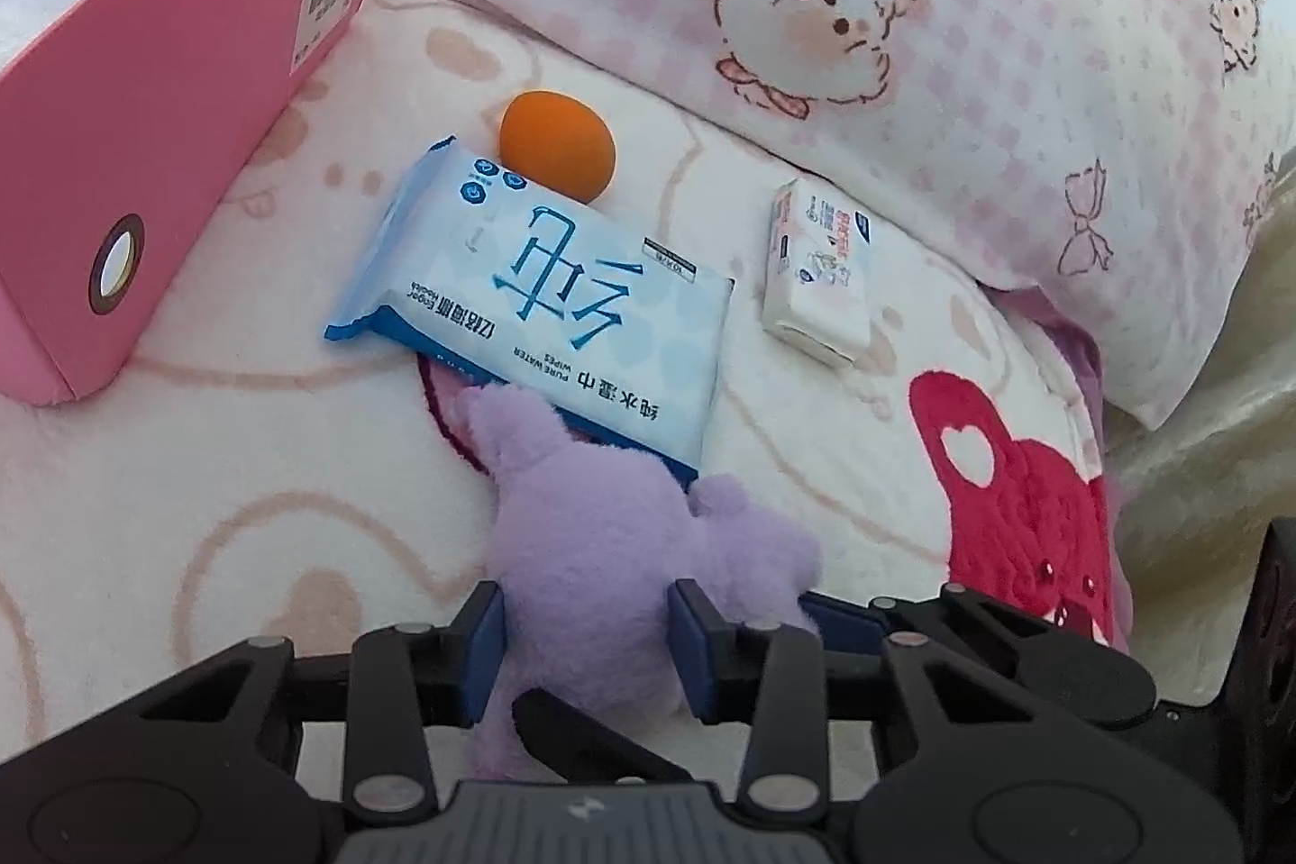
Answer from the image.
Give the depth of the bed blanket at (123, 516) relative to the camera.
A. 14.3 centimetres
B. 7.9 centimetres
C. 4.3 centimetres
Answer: A. 14.3 centimetres
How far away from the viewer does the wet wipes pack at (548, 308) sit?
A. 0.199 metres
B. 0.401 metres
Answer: A. 0.199 metres
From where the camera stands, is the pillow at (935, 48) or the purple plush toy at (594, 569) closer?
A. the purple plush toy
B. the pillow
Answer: A. the purple plush toy
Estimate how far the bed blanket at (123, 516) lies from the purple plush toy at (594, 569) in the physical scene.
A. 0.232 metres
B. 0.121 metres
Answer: B. 0.121 metres
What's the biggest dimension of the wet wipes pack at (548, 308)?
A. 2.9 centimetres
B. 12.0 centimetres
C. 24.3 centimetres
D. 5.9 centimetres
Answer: B. 12.0 centimetres
